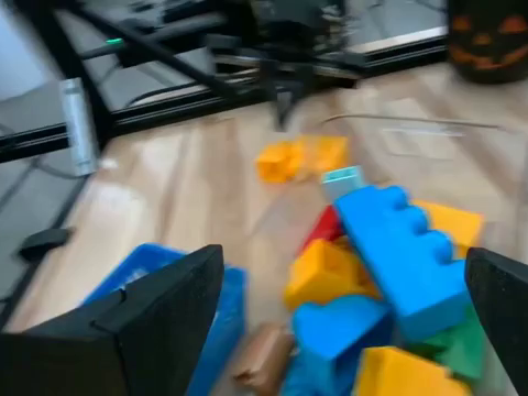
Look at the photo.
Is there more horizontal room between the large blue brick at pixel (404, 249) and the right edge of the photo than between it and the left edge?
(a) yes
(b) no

(b) no

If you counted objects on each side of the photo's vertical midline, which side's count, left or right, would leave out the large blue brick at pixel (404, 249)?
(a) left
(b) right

(a) left

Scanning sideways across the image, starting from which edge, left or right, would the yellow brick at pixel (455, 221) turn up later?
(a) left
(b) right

(a) left

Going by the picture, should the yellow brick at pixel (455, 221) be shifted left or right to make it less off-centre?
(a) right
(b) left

(b) left

